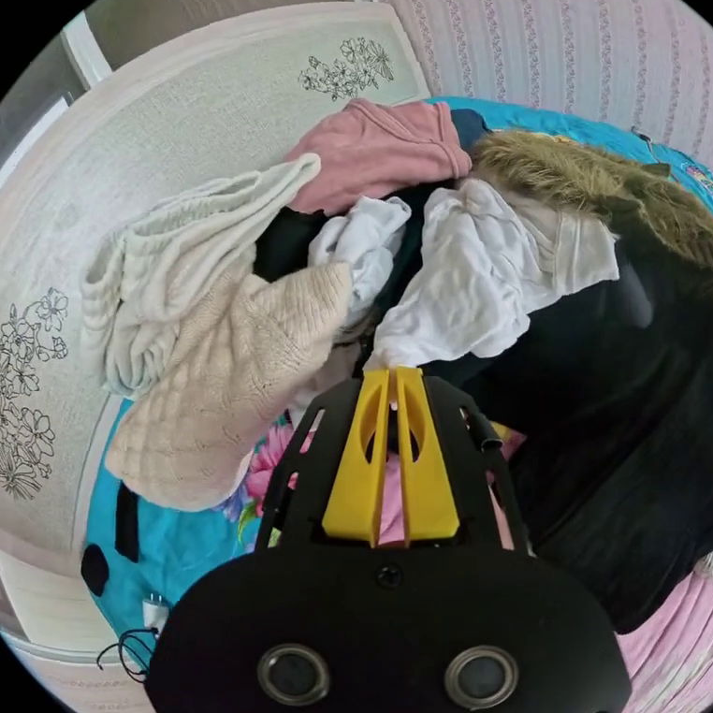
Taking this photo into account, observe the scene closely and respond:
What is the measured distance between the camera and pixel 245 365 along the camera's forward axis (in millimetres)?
189

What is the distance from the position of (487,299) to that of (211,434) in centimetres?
24.1

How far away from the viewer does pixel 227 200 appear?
178 mm

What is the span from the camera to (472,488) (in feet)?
0.20

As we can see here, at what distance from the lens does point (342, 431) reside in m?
0.08

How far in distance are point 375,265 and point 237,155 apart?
400 mm

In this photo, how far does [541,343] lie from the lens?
0.19 meters

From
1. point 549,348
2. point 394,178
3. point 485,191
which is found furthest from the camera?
point 394,178

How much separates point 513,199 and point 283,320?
28.0 centimetres

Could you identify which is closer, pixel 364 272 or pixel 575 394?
pixel 575 394

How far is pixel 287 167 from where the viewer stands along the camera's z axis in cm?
23.0

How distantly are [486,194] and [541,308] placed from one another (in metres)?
0.15

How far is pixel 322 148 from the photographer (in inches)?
11.25

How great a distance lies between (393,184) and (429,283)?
174 millimetres

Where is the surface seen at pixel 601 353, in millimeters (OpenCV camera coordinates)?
(193, -5, 150)

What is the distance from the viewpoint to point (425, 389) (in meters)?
0.10

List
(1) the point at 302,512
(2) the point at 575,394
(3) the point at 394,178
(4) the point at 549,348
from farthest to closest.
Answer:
(3) the point at 394,178, (4) the point at 549,348, (2) the point at 575,394, (1) the point at 302,512

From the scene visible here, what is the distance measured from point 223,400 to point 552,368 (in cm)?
26.6

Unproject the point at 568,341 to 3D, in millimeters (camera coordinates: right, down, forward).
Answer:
(175, -14, 172)

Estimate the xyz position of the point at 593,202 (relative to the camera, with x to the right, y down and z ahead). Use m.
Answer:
(0.236, -0.164, 0.169)

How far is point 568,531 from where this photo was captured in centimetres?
13.1

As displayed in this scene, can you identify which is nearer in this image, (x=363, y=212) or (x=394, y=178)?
(x=363, y=212)

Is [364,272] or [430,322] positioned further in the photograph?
[364,272]
